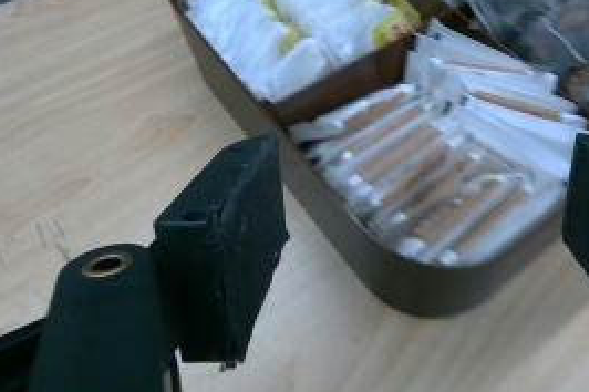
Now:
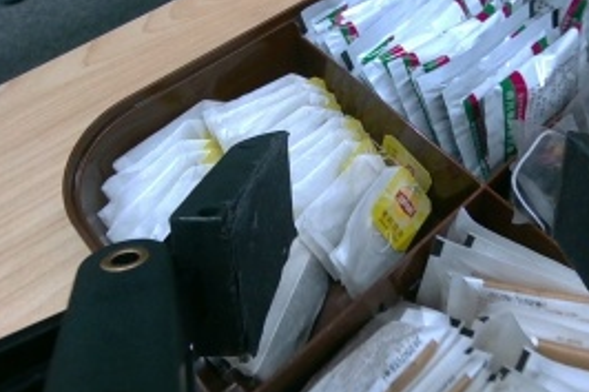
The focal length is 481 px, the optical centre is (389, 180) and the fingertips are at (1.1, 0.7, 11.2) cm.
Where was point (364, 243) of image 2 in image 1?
[364, 47]
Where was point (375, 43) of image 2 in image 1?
out of view
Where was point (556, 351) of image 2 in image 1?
[489, 97]
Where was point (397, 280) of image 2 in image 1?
[381, 64]
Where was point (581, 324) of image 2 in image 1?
[510, 86]
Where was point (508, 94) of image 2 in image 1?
out of view
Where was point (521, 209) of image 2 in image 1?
[476, 20]
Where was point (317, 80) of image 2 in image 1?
out of view
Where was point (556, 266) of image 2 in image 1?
[497, 52]
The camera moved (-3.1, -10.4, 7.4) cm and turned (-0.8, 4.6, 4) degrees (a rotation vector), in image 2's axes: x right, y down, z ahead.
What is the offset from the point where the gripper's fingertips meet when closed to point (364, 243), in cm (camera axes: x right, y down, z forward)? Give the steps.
Same point in image 1: (364, 47)
Lens distortion: small
With the camera's turn undone = (364, 47) rotated by (0.8, -4.6, -4) degrees = (315, 42)
Parallax in y = 42 - 243 = -201 px
Pixels from centre = 42 - 180 = -138 px
Depth = (focal length × move down - pixels from centre × move ahead) / parallax = (481 × (-10.4) - (-138) × 7.4) / (-201) = (-5002.4 - (-1021.2)) / (-201) = -3981.2 / (-201) = 19.8 cm
Right of the camera = (x - centre x) × depth / focal length = (364 - 389) × 19.8 / 481 = -1.0 cm
Down from the camera = (y - centre y) × depth / focal length = (243 - 180) × 19.8 / 481 = 2.6 cm
Offset = (right, down, depth) - fingertips = (-1.0, 2.6, 19.8) - (1.1, 0.7, 11.2) = (-2.1, 1.9, 8.6) cm
Is that point where the fingertips would close? no
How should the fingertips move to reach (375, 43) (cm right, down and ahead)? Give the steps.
Same point in image 1: out of view, so can't triangulate
Depth ≈ 23.6 cm
Right of the camera = (x - centre x) × depth / focal length = (375 - 389) × 23.6 / 481 = -0.7 cm
Down from the camera = (y - centre y) × depth / focal length = (43 - 180) × 23.6 / 481 = -6.7 cm
Offset = (right, down, depth) - fingertips = (-0.7, -6.7, 23.6) - (1.1, 0.7, 11.2) = (-1.8, -7.4, 12.4) cm
Is that point where the fingertips would close? no
